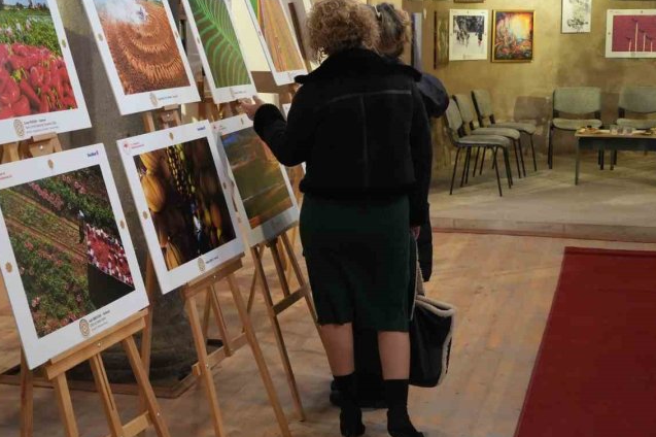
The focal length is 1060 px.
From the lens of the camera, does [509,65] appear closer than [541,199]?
No

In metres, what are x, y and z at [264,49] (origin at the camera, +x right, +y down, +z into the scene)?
(-0.27, -0.72, 4.48)

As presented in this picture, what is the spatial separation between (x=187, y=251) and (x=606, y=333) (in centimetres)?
249

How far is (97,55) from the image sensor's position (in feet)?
13.4

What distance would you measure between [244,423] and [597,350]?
5.73ft

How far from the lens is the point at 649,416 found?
157 inches

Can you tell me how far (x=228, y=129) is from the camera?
12.2 feet

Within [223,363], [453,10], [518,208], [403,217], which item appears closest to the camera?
[403,217]

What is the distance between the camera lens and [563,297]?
18.6 feet

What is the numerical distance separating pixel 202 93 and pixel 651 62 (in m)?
7.57

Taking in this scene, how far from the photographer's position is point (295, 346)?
477cm

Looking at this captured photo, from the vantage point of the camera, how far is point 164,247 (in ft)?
10.4

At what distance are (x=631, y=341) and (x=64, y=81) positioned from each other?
3010 mm

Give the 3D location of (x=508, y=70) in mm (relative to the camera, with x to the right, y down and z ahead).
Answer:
(1919, -1577, 11332)

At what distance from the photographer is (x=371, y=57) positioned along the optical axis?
338cm

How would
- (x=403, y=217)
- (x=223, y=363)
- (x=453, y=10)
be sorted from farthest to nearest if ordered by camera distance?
1. (x=453, y=10)
2. (x=223, y=363)
3. (x=403, y=217)

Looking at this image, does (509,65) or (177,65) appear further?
(509,65)

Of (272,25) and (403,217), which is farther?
(272,25)

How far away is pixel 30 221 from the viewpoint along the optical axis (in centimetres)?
260

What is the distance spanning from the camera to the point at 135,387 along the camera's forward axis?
13.6ft

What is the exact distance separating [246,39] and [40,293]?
2.79 meters

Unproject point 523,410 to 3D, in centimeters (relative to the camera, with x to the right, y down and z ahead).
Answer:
(73, 72, 401)

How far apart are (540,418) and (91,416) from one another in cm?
166
